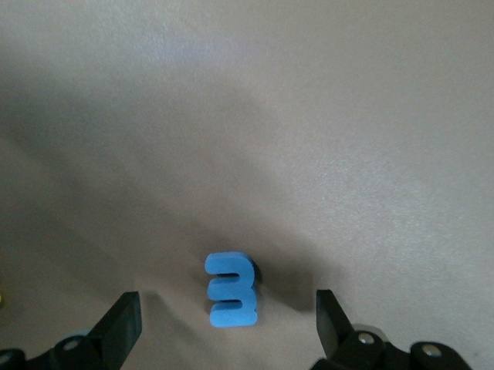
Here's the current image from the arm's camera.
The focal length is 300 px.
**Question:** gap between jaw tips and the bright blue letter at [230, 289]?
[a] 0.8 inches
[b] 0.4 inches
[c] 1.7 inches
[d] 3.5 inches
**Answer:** [a] 0.8 inches

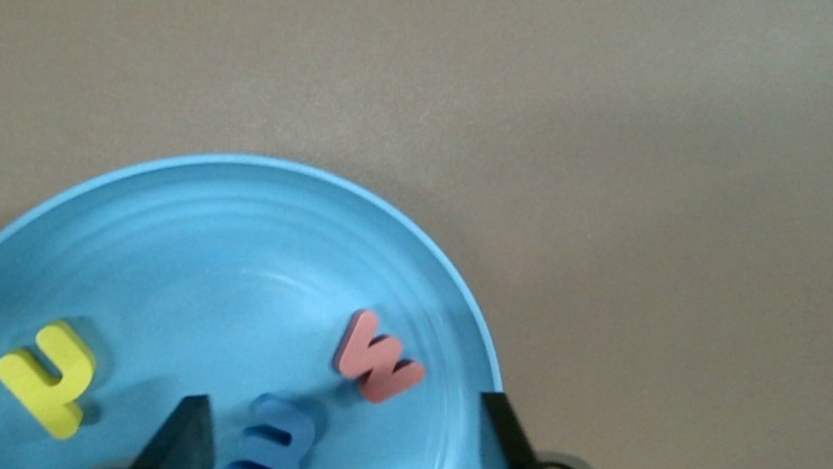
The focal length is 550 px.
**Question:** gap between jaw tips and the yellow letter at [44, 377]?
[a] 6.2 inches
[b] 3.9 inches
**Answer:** [b] 3.9 inches

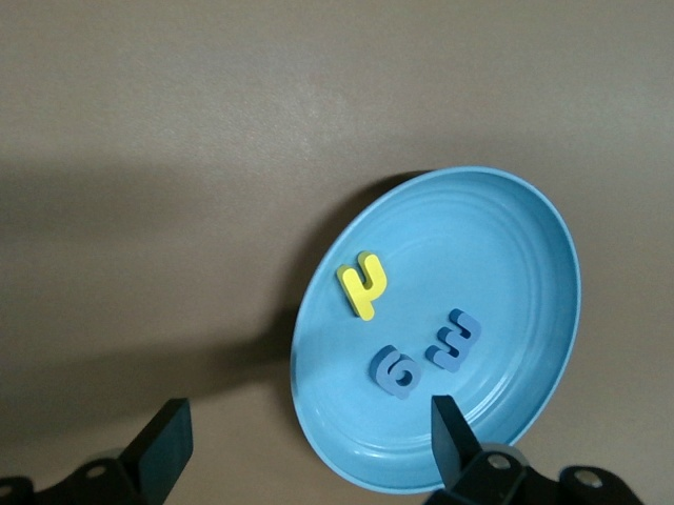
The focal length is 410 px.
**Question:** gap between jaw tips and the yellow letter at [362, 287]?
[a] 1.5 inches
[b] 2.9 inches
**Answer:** [b] 2.9 inches

